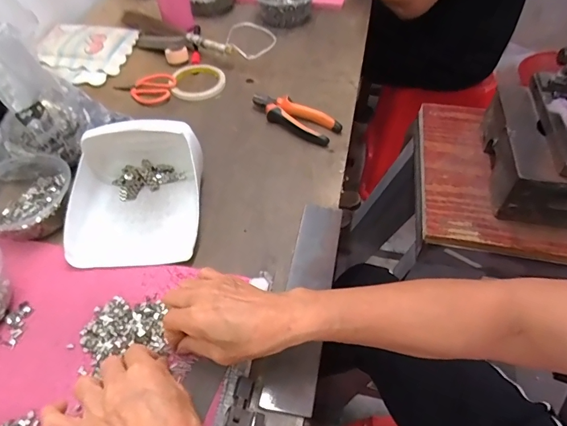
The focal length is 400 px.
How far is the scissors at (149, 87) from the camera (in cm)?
68.7
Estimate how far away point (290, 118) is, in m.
0.62
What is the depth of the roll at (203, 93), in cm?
70.9
